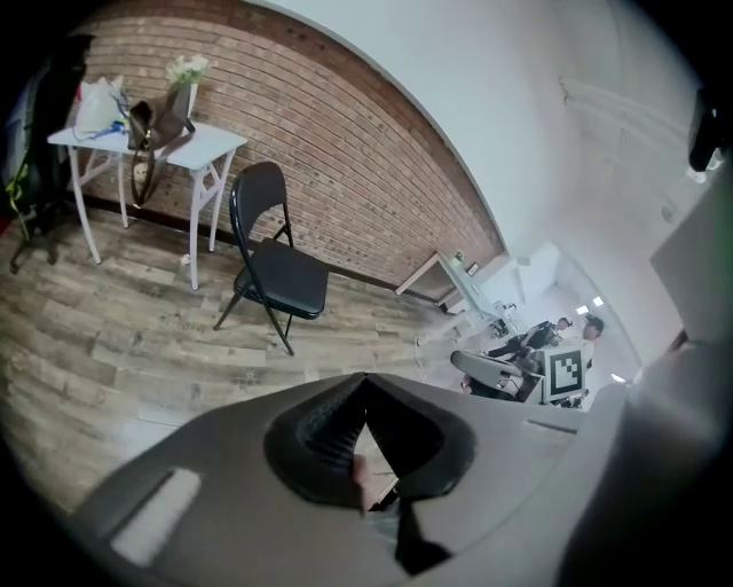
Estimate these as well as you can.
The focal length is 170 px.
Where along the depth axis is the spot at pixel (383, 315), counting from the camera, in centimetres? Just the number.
171.1
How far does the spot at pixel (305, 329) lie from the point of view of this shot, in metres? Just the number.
1.085
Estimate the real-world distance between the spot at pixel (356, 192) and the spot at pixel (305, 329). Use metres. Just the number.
0.999
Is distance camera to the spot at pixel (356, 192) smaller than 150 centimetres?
yes
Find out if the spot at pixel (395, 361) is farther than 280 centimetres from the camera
no
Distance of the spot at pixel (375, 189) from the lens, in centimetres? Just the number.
112.6
